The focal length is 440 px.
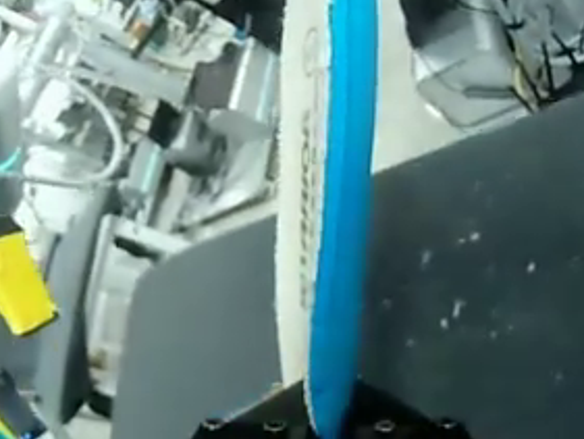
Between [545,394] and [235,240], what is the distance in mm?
317

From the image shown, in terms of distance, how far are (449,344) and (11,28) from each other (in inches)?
95.84

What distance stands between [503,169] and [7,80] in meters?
0.393

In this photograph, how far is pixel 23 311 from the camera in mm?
143

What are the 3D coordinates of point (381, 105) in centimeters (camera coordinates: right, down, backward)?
(31.7, -41.5, -152.7)

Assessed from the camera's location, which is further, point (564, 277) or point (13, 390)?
point (13, 390)

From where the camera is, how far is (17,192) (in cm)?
38.0

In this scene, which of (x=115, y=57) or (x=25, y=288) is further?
(x=115, y=57)

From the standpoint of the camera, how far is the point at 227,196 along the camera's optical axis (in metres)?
2.112

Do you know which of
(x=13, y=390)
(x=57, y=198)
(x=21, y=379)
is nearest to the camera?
(x=13, y=390)

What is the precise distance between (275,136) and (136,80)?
77.5cm

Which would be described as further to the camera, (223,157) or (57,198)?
(57,198)

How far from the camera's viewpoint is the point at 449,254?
22.1 cm

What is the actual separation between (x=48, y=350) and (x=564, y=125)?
5.387 feet

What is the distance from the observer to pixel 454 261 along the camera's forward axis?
0.716ft

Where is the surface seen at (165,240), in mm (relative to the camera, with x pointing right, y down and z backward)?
(-402, 64, -1351)

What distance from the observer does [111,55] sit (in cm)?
188.9

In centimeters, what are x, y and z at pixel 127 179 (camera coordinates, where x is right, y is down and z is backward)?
(-126.0, -30.3, -319.4)

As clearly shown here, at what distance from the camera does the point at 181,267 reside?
0.509 m

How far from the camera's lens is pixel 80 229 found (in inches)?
56.55

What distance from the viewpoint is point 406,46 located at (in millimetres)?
1529

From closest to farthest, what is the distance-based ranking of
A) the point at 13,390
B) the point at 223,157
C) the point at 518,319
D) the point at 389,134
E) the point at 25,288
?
1. the point at 25,288
2. the point at 518,319
3. the point at 13,390
4. the point at 389,134
5. the point at 223,157

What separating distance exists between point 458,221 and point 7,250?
8.54 inches
